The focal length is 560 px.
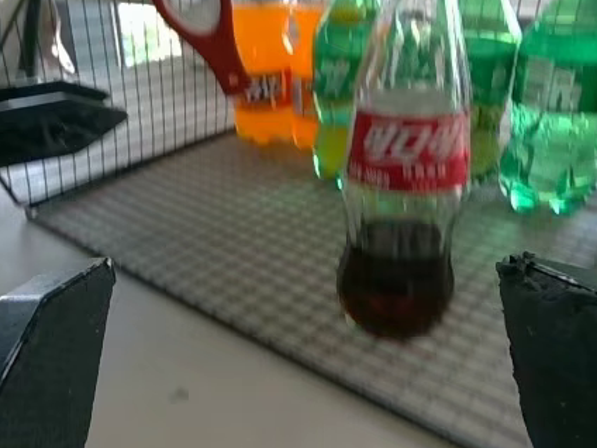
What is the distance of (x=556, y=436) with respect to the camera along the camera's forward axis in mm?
84

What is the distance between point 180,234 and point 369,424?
0.584 feet

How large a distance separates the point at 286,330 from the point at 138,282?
0.298 feet

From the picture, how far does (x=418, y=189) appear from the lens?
0.234 meters

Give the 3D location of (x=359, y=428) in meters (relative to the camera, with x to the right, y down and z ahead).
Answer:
(0.023, 0.080, 0.220)

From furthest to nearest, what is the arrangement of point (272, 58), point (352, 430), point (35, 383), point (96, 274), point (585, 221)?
1. point (272, 58)
2. point (585, 221)
3. point (352, 430)
4. point (96, 274)
5. point (35, 383)

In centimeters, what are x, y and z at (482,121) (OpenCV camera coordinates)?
(11.9, -6.7, 37.7)

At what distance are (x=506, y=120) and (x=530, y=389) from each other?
0.319 m

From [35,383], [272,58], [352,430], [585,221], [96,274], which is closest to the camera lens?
[35,383]

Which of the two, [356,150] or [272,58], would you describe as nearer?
[356,150]

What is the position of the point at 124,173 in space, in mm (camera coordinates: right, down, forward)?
(-136, -39, 425)

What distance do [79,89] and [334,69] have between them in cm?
16.5

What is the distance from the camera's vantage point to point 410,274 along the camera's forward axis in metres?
0.249

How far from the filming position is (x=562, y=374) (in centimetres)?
8.2

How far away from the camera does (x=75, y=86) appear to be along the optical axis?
30.0 centimetres

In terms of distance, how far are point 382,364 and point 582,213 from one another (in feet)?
0.650

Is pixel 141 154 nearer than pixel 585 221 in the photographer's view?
No

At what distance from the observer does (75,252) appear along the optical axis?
0.332m

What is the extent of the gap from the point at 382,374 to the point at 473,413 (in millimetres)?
39

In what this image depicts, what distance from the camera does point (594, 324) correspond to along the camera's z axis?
7.6 cm

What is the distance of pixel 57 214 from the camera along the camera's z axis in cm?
37.0

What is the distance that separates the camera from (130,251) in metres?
0.328
